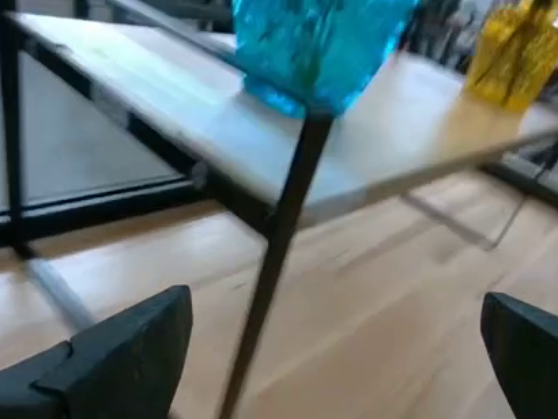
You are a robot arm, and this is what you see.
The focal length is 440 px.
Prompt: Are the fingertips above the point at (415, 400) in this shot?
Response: yes

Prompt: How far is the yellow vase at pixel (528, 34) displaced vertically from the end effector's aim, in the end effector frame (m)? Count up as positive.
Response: 0.088

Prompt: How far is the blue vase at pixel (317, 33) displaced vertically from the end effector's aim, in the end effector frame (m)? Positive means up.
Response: 0.073

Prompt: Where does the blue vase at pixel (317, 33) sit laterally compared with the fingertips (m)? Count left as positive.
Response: 0.005

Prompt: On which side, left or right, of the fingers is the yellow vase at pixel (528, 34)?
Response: right

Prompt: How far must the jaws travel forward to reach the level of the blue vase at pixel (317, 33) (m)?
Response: 0.110

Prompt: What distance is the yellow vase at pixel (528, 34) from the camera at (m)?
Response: 0.353

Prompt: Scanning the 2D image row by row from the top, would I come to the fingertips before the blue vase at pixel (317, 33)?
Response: no

